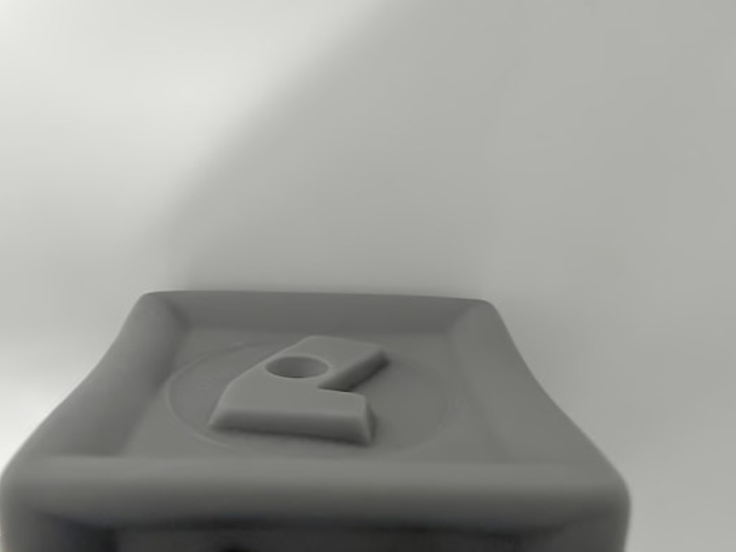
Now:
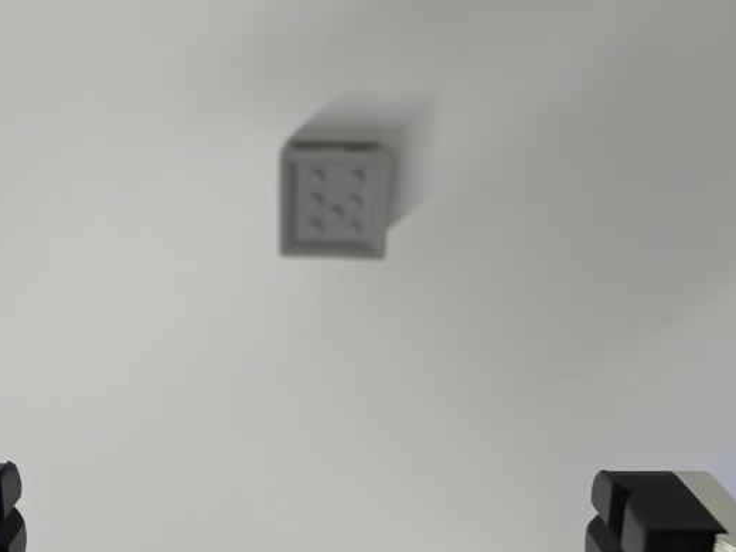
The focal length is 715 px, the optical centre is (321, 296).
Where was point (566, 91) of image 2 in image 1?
out of view
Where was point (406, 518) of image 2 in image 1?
out of view
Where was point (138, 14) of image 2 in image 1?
out of view
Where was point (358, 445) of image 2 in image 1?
out of view
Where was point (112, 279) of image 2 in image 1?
out of view
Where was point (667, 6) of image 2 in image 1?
out of view
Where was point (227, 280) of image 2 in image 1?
out of view
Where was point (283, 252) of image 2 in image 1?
out of view
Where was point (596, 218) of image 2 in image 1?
out of view
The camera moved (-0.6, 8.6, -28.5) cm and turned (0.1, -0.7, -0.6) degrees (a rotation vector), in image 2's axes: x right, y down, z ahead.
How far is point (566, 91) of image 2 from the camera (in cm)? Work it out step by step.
Same point in image 1: out of view, so can't triangulate
Depth by eye ≈ 38.9 cm
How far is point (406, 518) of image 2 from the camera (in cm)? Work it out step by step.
Same point in image 1: out of view, so can't triangulate
Depth by eye ≈ 46.8 cm
